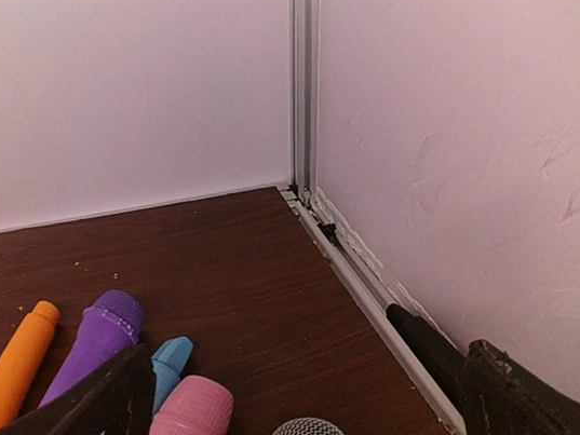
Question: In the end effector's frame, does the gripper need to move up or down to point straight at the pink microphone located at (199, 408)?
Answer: Move the gripper down.

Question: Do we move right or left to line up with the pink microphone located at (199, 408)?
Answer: Looks like left.

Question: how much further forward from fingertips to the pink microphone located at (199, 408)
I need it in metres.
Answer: It's 0.049 metres.

